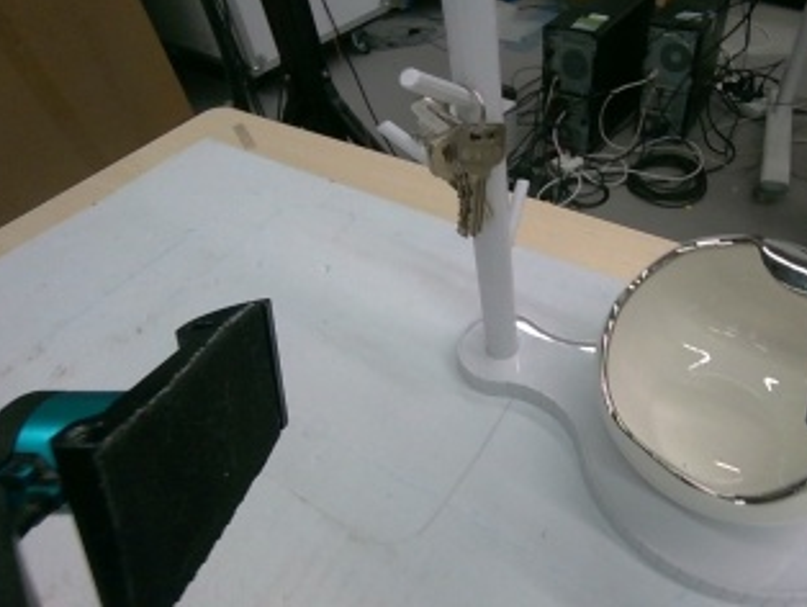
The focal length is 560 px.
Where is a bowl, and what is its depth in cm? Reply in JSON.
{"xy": [710, 343], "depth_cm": 31.0}
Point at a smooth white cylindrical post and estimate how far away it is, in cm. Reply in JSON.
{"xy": [499, 286], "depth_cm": 31.5}
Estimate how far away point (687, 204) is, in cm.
152.2
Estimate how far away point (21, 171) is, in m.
1.663
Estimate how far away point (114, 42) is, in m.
1.724
